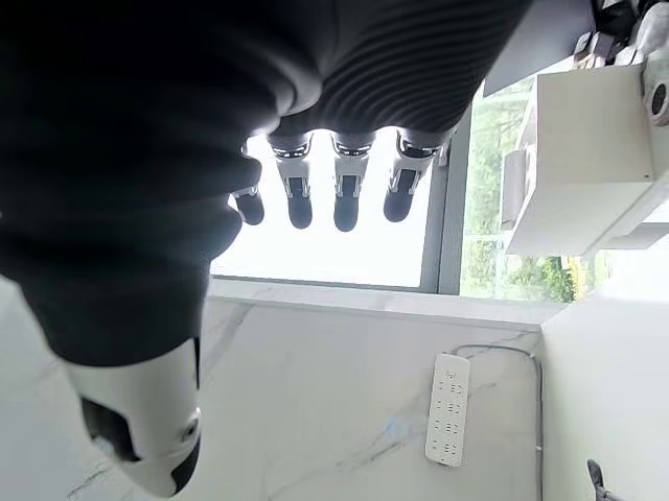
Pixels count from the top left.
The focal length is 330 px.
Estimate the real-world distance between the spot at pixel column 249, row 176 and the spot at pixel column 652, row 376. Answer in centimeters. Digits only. 45.1
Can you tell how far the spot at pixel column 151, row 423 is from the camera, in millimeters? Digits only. 67
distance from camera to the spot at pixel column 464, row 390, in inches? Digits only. 27.2
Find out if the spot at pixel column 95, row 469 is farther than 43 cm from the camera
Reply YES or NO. YES
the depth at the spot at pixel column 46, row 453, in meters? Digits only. 0.965
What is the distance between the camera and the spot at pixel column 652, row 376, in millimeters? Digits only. 323
